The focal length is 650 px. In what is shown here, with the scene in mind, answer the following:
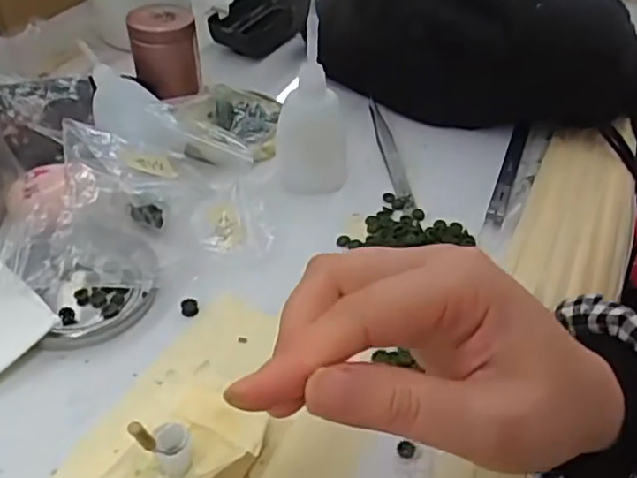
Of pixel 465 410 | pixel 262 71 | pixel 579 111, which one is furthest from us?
pixel 262 71

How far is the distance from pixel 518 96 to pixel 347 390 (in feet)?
1.159

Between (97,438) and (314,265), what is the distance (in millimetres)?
146

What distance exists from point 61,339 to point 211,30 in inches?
12.08

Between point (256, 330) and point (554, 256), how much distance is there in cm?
17.4

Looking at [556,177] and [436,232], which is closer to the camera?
[436,232]

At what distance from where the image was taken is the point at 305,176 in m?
0.417

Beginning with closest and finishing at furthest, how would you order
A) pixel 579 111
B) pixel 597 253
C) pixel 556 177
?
1. pixel 597 253
2. pixel 556 177
3. pixel 579 111

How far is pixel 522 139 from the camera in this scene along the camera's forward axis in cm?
47.3

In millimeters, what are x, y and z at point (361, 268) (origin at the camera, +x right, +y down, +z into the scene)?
(15, 10, 214)

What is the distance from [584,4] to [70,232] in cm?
34.1

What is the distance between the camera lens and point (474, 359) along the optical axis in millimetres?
203

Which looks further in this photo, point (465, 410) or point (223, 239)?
point (223, 239)

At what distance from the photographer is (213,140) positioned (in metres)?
0.409

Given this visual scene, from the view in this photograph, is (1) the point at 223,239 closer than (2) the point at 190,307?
No

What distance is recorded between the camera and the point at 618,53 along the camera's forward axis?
44.2 centimetres

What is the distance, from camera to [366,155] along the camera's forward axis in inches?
17.17

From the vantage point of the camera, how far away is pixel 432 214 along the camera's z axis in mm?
408

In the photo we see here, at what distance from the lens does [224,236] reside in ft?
1.263

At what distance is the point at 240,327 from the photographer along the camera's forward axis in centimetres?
33.7

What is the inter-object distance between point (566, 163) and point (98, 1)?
0.391 m

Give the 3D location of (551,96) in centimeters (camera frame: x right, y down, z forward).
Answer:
(17.4, -10.6, 47.3)

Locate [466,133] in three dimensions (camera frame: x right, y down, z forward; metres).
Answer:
(0.111, -0.079, 0.479)
